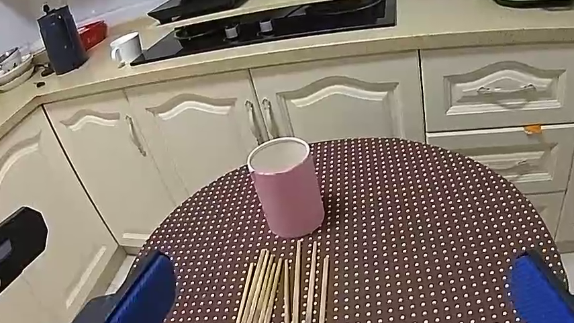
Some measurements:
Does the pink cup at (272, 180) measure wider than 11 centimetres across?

no

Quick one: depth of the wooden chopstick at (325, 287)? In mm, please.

450 millimetres

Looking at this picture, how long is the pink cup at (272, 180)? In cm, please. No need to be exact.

13 centimetres

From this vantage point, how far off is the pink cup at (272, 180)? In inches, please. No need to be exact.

19 inches

